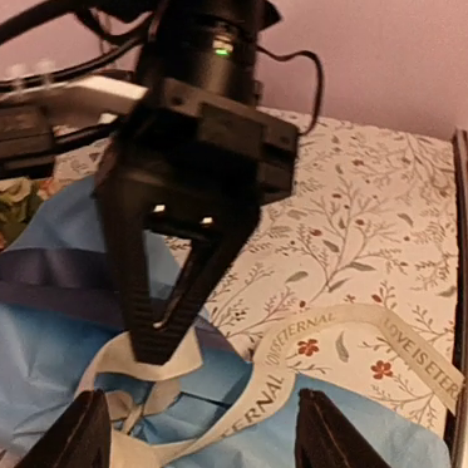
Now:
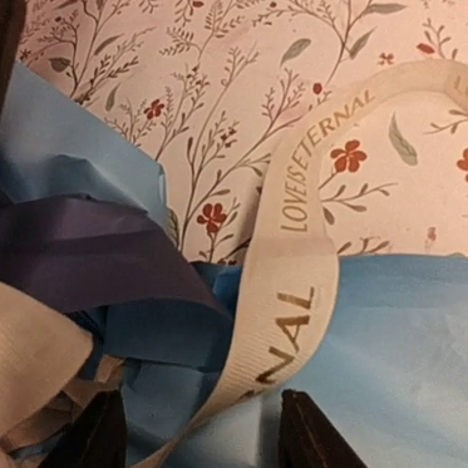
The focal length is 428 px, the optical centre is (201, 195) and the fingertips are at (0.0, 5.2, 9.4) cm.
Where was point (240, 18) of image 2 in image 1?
[269, 244]
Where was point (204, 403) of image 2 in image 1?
[216, 422]
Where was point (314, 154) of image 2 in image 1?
[289, 340]
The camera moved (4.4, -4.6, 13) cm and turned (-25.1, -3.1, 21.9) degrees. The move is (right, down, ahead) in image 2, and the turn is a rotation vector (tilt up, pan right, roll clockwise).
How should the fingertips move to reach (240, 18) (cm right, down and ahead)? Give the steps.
Same point in image 1: (269, 244)
Lens distortion: noticeable, but triangulation still works here
Corrected for the turn = (269, 244) rotated by (25.1, 3.1, -21.9) degrees = (274, 19)
Parallax in x = 274 - 240 = 34 px
Pixels from centre = 274 - 201 = 73 px
Depth = (focal length · move right - pixels from centre · move ahead) / parallax = (428 · 4.4 - 73 · 13) / 34 = (1883.2 - 949) / 34 = 934.2 / 34 = 27.5 cm
Right of the camera ≈ 2.7 cm
Down from the camera ≈ -12.0 cm
From the fingertips = (right, down, depth) - fingertips = (2.7, -12.0, 27.5) - (0.0, 5.2, 9.4) = (2.7, -17.2, 18.1) cm
Would the fingertips close on that exact spot? no
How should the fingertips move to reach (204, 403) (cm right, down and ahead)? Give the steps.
Same point in image 1: (216, 422)
Lens distortion: noticeable, but triangulation still works here
Corrected for the turn = (216, 422) rotated by (25.1, 3.1, -21.9) degrees = (278, 198)
Parallax in y = 198 - 403 = -205 px
Pixels from centre = 198 - 195 = 3 px
Depth = (focal length · move down - pixels from centre · move ahead) / parallax = (428 · (-4.6) - 3 · 13) / (-205) = (-1968.8 - 39) / (-205) = -2007.8 / (-205) = 9.8 cm
Right of the camera ≈ 0.1 cm
Down from the camera ≈ 5.2 cm
From the fingertips = (right, down, depth) - fingertips = (0.1, 5.2, 9.8) - (0.0, 5.2, 9.4) = (0.1, 0.0, 0.4) cm
Would the fingertips close on that exact spot? yes
